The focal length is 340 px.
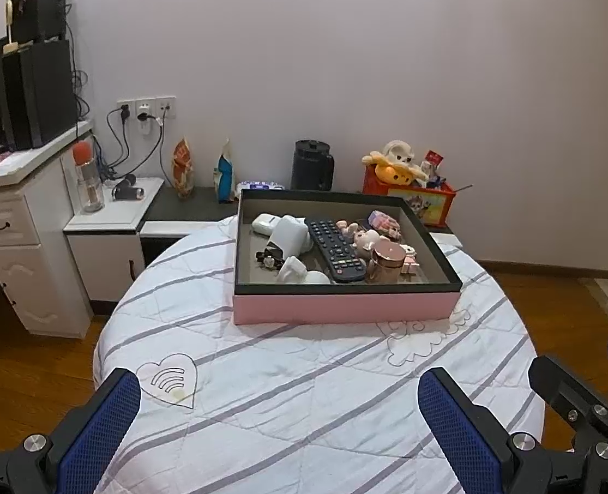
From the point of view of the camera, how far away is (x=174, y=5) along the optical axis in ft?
3.011

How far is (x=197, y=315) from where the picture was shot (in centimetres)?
37.1

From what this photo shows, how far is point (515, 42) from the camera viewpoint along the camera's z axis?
1.058m

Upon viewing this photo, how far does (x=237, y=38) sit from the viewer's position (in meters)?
1.032

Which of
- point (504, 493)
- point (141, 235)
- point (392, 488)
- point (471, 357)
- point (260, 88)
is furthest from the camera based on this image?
point (260, 88)

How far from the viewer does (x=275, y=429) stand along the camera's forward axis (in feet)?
0.883

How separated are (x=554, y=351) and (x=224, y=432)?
1.742 metres

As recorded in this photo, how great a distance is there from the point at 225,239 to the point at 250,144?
2.831 ft

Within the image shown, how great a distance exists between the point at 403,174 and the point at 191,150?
810 mm

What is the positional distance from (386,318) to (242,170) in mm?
1069

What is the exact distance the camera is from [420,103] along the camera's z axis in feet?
4.040

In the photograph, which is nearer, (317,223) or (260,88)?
(317,223)

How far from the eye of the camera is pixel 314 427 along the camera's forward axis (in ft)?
0.904

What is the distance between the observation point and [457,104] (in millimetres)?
1235

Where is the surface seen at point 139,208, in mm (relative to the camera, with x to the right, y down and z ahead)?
(-572, -144, 1079)

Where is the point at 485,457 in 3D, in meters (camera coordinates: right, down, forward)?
(0.048, 0.051, 0.064)

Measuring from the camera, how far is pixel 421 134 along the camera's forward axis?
4.282ft

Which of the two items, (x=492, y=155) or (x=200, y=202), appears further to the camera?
(x=492, y=155)

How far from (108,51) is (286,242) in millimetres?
1156

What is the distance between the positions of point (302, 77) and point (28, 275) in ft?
3.990

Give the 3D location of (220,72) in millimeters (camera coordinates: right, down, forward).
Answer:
(-295, -650, 1098)

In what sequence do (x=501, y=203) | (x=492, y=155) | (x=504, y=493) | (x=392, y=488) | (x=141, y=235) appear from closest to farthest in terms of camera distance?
(x=504, y=493), (x=392, y=488), (x=141, y=235), (x=492, y=155), (x=501, y=203)

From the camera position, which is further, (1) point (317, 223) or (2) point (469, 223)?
(2) point (469, 223)
